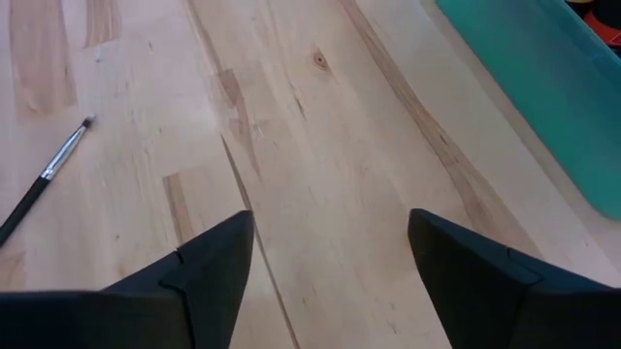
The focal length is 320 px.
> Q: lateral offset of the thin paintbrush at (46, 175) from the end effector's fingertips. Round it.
Left: 18cm
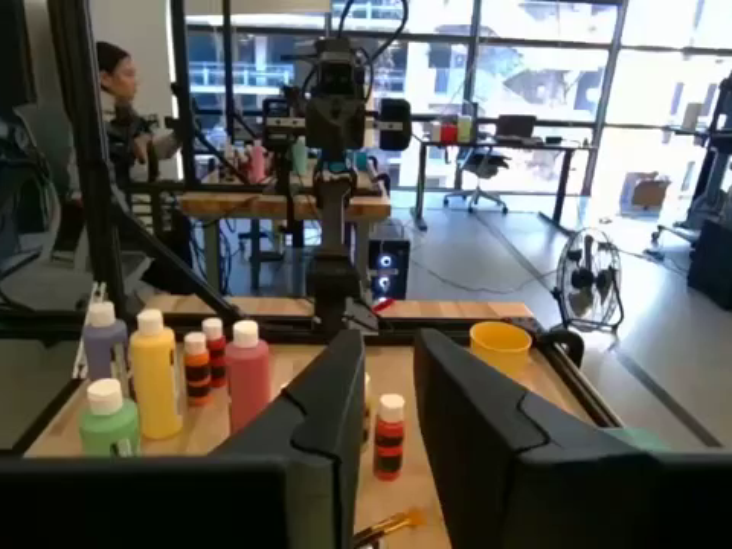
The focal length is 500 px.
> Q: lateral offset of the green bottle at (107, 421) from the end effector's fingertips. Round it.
Left: 22cm
